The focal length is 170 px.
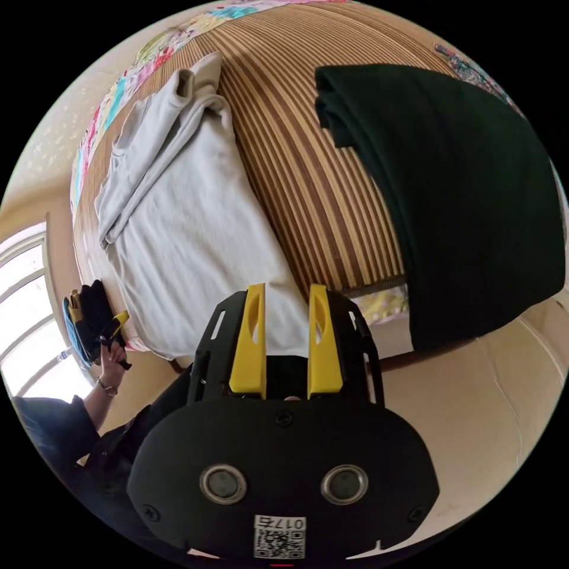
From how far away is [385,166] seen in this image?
92mm

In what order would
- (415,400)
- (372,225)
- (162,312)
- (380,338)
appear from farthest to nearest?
(380,338), (415,400), (162,312), (372,225)

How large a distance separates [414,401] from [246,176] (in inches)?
42.23

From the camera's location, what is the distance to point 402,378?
0.73m

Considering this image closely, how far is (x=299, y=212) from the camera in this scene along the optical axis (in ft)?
0.58

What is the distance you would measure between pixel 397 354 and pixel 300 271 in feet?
3.41

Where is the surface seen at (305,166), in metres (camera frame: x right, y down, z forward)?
(0.023, -0.139, 0.156)

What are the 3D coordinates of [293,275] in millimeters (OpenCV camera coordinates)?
(10, -18, 204)

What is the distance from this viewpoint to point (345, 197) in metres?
0.16

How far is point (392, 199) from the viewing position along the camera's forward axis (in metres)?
0.11

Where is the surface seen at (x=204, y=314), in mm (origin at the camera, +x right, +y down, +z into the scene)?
(-127, 38, 243)

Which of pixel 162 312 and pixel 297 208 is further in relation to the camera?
pixel 162 312

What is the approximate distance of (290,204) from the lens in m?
0.18

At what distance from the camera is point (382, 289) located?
0.597ft

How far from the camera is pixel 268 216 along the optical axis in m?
0.18

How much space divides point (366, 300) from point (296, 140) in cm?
21.1

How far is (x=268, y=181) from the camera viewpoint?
17.1 centimetres

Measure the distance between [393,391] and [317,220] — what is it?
984 millimetres

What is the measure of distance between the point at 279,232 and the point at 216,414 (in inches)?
7.16

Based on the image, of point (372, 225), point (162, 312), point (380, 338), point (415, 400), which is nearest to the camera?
point (372, 225)

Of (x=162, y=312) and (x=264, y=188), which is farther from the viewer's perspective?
(x=162, y=312)

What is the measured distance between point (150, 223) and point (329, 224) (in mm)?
286

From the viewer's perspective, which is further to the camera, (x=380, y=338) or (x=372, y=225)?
(x=380, y=338)
